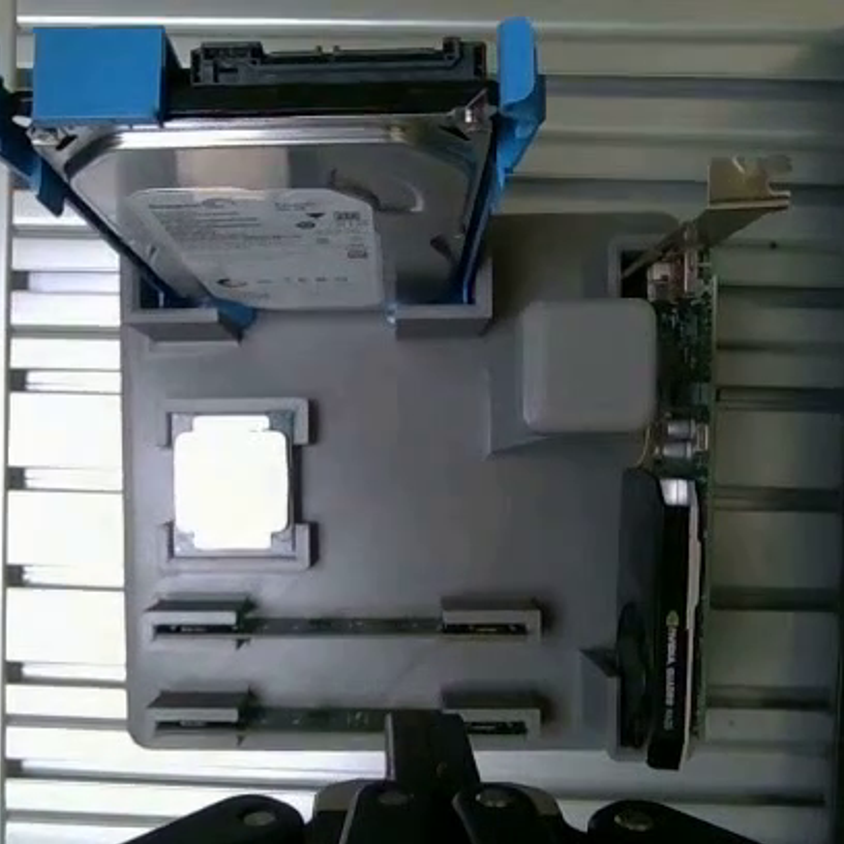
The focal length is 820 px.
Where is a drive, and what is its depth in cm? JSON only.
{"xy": [259, 226], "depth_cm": 21.9}
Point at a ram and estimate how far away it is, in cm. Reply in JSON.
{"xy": [344, 623], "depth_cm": 31.4}
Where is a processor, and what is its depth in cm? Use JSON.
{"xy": [238, 483], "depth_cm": 30.4}
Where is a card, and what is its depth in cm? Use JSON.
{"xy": [667, 603], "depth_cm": 24.2}
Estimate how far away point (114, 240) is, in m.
0.233
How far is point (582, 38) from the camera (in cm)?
31.5
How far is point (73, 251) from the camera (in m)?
0.327
